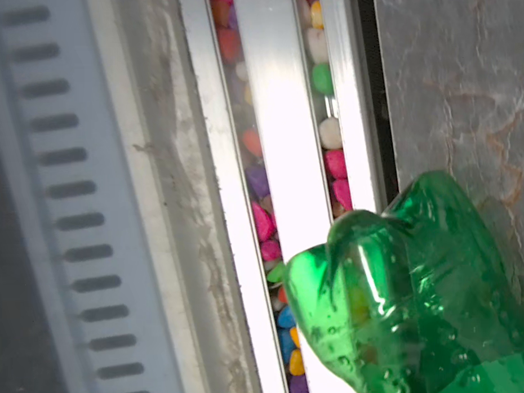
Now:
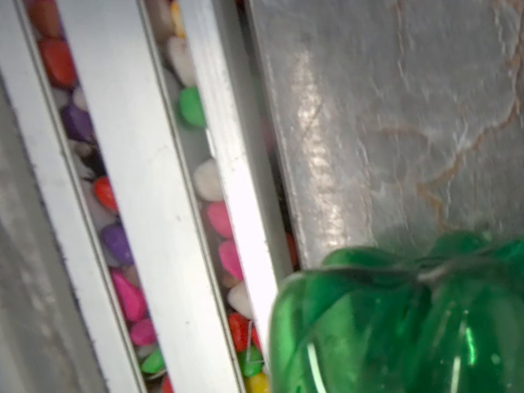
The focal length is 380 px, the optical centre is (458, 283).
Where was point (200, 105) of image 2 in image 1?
[330, 76]
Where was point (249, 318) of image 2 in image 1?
hidden
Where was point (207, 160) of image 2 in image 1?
[327, 118]
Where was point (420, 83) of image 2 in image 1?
[490, 62]
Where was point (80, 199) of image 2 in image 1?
[235, 144]
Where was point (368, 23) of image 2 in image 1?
[455, 19]
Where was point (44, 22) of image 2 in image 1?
[220, 16]
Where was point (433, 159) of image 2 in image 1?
[498, 116]
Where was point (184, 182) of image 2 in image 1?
[314, 132]
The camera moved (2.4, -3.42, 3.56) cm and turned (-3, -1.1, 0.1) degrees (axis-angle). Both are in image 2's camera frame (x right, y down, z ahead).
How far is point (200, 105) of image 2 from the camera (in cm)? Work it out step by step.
In image 1: (330, 76)
Lens distortion: small, but non-square pixels can throw off triangulation
Estimated depth ≈ 10.1 cm
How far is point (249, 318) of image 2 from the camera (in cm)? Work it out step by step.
In image 1: hidden, so can't triangulate
Estimated depth ≈ 11.5 cm
